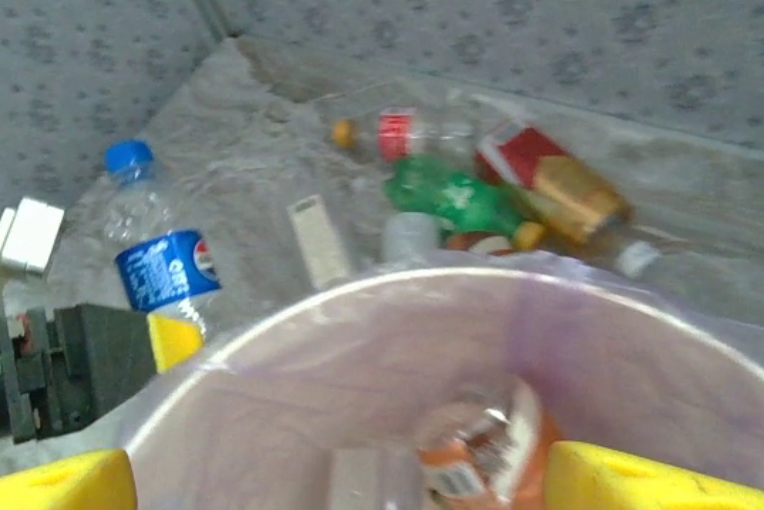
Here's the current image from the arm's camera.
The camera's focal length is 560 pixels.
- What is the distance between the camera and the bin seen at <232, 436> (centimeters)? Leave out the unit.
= 24.2
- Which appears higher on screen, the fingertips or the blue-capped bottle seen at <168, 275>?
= the blue-capped bottle seen at <168, 275>
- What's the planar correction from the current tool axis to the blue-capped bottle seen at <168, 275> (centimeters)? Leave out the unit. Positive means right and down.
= -9.8, 7.5
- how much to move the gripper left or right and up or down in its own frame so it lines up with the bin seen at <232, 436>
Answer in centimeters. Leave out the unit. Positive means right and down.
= -4.5, 10.0
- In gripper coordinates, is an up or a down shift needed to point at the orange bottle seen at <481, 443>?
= down
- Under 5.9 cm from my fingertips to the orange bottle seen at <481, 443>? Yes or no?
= no
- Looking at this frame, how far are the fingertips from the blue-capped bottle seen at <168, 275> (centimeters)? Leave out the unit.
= 25.7
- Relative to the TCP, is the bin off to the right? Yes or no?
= no
